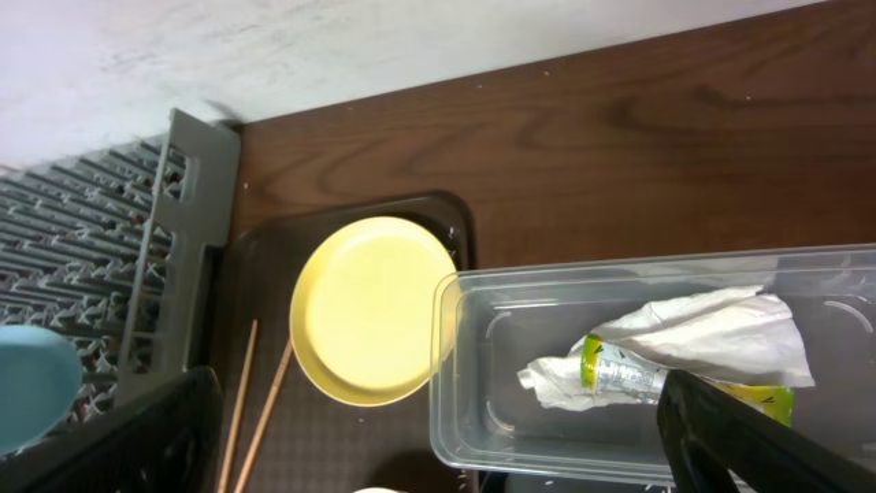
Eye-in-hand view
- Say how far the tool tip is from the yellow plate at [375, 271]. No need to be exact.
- About 37 cm
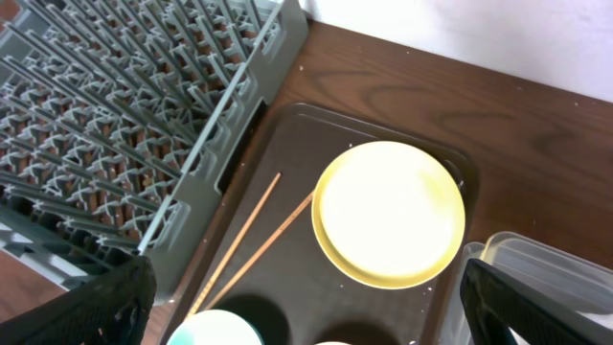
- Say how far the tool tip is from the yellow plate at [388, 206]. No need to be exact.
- About 33 cm
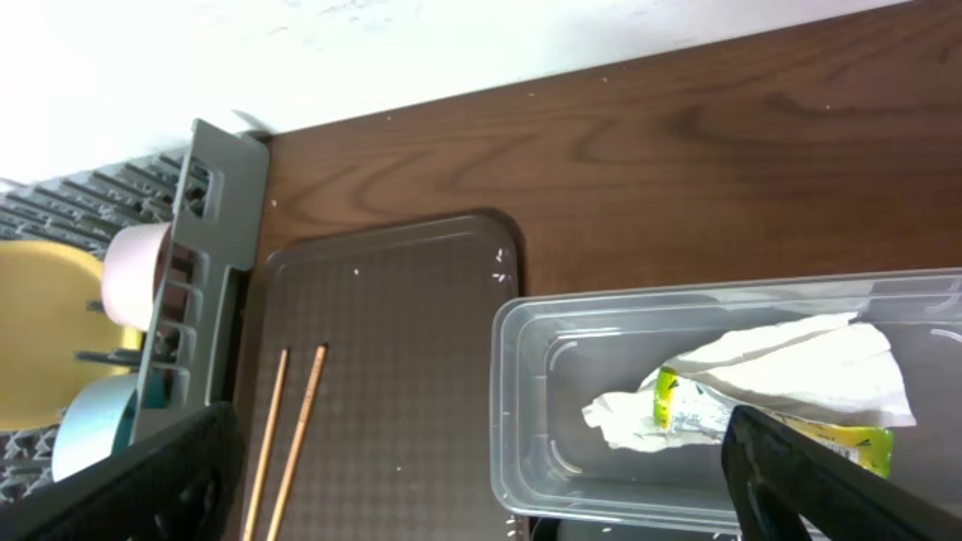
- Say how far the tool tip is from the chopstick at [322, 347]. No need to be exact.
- About 42 cm
